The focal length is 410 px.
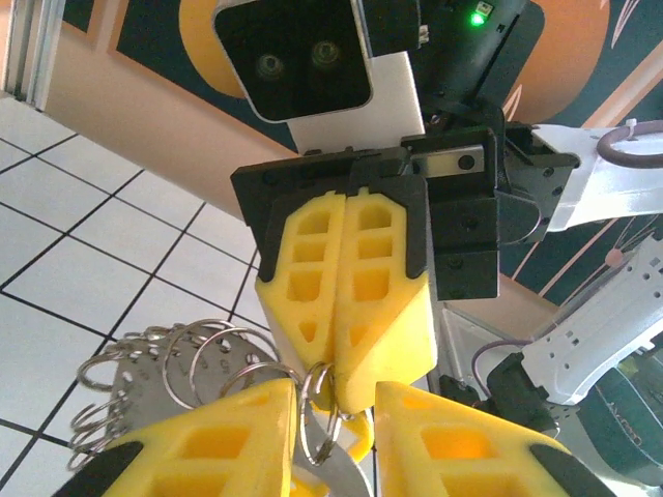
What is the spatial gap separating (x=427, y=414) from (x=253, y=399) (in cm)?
3.3

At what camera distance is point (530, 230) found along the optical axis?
242mm

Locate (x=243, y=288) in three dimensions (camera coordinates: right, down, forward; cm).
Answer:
(-11.1, 4.9, 53.3)

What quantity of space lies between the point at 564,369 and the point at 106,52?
2.416 ft

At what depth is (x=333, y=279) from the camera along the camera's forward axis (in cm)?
11.7

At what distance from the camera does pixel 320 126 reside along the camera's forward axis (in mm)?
159

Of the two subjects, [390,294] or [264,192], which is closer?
[390,294]

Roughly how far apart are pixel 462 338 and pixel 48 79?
80.3 cm

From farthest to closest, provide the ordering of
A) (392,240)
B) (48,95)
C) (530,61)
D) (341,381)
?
(48,95) > (530,61) > (392,240) > (341,381)

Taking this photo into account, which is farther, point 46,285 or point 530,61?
point 530,61

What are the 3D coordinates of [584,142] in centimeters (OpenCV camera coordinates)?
(17.0, -7.2, 27.0)

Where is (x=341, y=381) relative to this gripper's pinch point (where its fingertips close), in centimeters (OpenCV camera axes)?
(0.1, -0.2, 0.6)

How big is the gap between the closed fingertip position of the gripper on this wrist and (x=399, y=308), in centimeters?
2.8

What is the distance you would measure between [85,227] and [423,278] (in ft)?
1.54

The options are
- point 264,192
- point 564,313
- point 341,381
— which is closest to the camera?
point 341,381

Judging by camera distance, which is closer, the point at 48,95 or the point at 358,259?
the point at 358,259

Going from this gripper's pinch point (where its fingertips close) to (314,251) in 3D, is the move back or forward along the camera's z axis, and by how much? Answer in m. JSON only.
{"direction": "forward", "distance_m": 0.034}

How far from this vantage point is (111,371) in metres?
0.36

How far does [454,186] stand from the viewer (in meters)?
0.16

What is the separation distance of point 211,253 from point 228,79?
0.884 feet

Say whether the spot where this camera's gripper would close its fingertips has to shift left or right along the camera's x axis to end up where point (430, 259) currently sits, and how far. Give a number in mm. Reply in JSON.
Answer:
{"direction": "right", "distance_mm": 28}

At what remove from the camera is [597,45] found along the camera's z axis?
565 mm

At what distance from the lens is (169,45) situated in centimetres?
59.3

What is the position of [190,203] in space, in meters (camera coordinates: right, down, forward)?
(-0.206, -0.070, 0.606)

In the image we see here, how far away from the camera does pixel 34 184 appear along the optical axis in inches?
18.55

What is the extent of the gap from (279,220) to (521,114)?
607mm

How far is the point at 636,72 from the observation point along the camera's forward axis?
0.58 m
